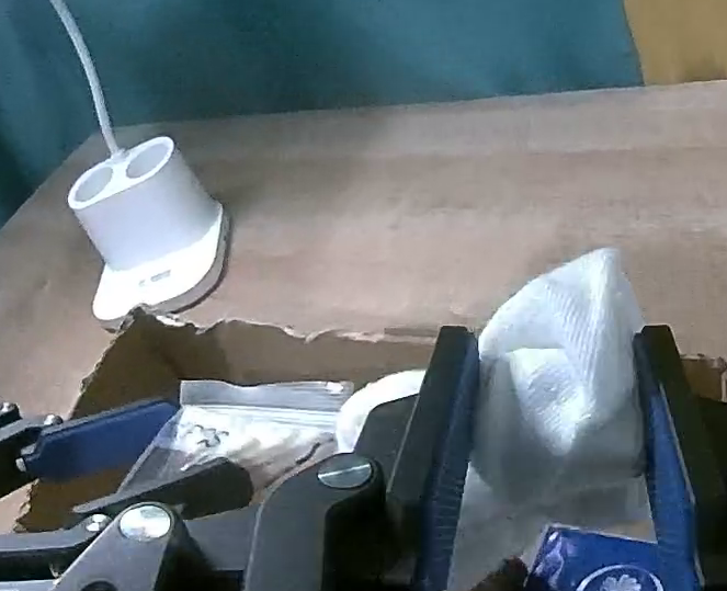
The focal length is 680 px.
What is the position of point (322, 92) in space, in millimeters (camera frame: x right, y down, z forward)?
(-36, -159, 529)

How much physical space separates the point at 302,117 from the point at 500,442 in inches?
18.60

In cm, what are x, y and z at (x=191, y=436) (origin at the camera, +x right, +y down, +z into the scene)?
(-6.0, 4.8, 22.3)

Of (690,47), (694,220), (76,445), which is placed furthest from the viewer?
(690,47)

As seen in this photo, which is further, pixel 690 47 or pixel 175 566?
pixel 690 47

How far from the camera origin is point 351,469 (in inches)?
3.41

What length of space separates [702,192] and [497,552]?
25.7 centimetres

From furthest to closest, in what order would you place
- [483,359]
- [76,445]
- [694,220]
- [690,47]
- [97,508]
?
[690,47], [694,220], [76,445], [97,508], [483,359]

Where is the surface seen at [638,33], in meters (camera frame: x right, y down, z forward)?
(0.164, -0.159, 0.366)

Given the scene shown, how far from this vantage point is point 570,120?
404 millimetres

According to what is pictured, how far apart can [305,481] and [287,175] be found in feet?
1.39

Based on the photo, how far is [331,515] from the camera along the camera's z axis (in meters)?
0.08

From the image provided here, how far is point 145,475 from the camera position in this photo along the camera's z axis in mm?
220

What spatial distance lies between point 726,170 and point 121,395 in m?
0.32

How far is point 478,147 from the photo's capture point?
42.2 centimetres

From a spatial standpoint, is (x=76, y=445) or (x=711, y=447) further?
(x=76, y=445)

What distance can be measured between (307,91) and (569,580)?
439 millimetres

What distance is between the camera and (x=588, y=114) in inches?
15.77

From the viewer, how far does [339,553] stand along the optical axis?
0.07 meters

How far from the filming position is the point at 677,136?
1.144ft

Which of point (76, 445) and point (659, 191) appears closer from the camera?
point (76, 445)

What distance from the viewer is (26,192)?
0.71 meters

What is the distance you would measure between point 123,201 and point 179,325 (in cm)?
16.3
